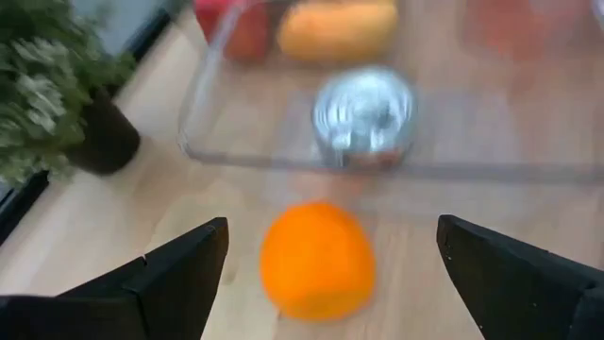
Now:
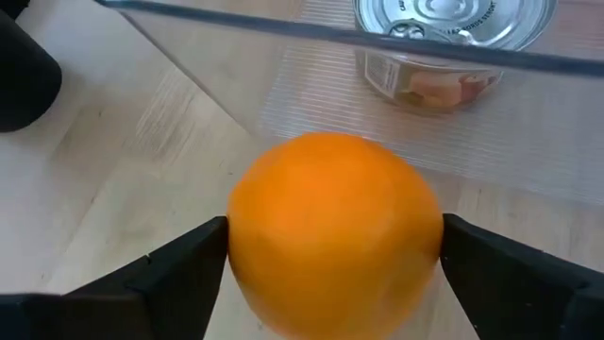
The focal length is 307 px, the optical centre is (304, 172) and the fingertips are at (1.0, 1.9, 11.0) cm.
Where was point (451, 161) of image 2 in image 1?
[377, 205]
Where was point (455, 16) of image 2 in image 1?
[368, 117]
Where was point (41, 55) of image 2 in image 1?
[127, 127]
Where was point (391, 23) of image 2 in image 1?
[331, 129]
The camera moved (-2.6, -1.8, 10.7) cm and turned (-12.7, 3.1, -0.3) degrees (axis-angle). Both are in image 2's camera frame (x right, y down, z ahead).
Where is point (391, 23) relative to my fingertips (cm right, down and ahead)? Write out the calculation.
In image 1: (331, 129)
Lens distortion: small
With the camera's turn undone = (331, 129) rotated by (12.7, -3.1, 0.3) degrees = (316, 57)
Parallax in x = 316 − 391 = -75 px
Pixels from centre = 316 − 304 = 12 px
Depth = (focal length × move right − pixels from centre × move ahead) ÷ parallax = (307 × (-2.6) − 12 × 10.7) ÷ (-75) = (-798.2 − 128.4) ÷ (-75) = -926.6 ÷ (-75) = 12.4 cm
Right of the camera = (x − centre x) × depth ÷ focal length = (391 − 304) × 12.4 ÷ 307 = 3.5 cm
Down from the camera = (y − centre y) × depth ÷ focal length = (23 − 172) × 12.4 ÷ 307 = -6.0 cm
From the fingertips = (right, down, depth) − fingertips = (3.5, -6.0, 12.4) − (1.0, 1.9, 11.0) = (2.5, -7.9, 1.4) cm
Would the fingertips close on that exact spot? no
